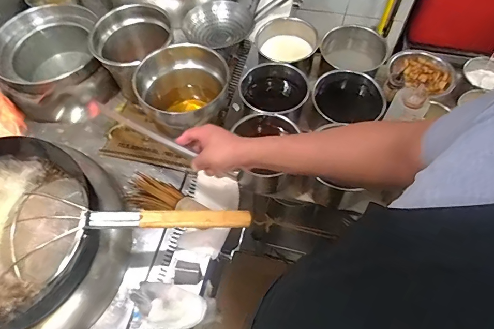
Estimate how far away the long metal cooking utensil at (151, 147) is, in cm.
72.8
